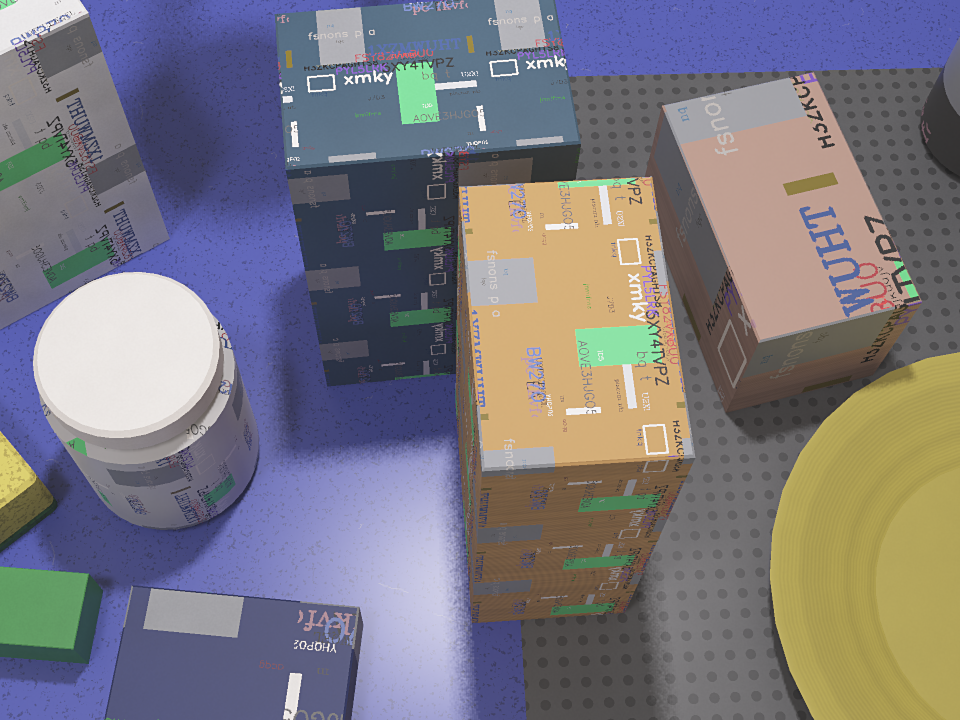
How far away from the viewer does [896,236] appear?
0.63m

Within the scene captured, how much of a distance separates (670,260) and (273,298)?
18.1 cm

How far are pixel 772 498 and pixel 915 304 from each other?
102 mm

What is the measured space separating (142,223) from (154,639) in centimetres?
18.9

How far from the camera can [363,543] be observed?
0.56 meters

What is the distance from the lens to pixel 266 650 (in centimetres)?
51.5

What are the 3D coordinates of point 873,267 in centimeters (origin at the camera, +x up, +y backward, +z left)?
(3.7, -54.4, -15.8)

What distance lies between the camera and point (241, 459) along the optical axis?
21.49 inches

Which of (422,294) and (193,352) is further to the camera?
(422,294)

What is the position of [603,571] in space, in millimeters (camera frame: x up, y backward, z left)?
(-77, -496, -45)

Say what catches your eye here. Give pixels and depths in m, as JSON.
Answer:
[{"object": "box", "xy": [775, 242], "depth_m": 0.548}]

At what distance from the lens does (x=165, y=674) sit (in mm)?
510

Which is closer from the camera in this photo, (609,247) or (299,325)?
(609,247)

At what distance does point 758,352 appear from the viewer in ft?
1.77

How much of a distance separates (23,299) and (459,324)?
0.712ft

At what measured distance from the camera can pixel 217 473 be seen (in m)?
0.53

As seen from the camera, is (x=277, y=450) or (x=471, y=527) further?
(x=277, y=450)

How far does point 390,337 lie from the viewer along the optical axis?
0.56m
